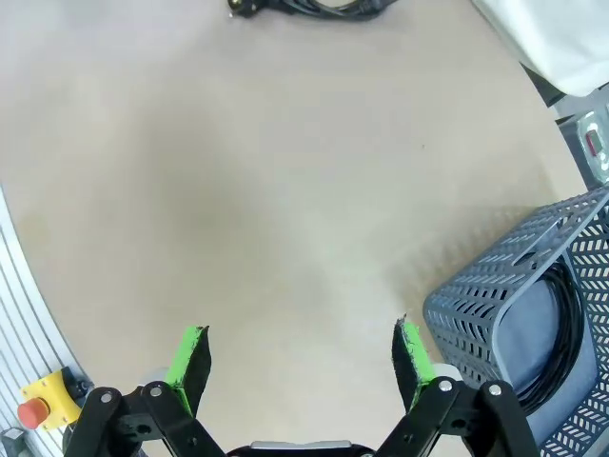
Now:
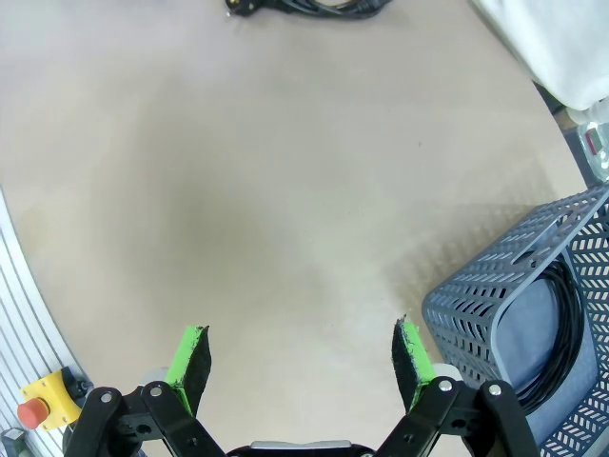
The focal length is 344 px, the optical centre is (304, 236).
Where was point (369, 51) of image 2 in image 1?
[371, 53]
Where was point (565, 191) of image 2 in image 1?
[566, 193]
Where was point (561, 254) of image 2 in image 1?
[562, 256]
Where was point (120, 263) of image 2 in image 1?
[121, 263]
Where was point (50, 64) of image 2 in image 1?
[52, 63]
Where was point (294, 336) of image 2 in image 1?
[295, 337]
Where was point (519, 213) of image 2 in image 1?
[519, 215]
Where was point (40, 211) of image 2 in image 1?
[41, 211]
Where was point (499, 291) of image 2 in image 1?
[500, 293]
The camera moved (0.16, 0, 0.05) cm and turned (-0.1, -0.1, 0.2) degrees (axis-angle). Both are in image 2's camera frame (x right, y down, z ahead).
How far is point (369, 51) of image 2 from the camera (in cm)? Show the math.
Match in image 1: (371, 53)
Lens distortion: too large to triangulate
Depth ≈ 31.0 cm
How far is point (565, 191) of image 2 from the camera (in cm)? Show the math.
Match in image 1: (566, 193)
Lens distortion: too large to triangulate
Depth ≈ 32.8 cm
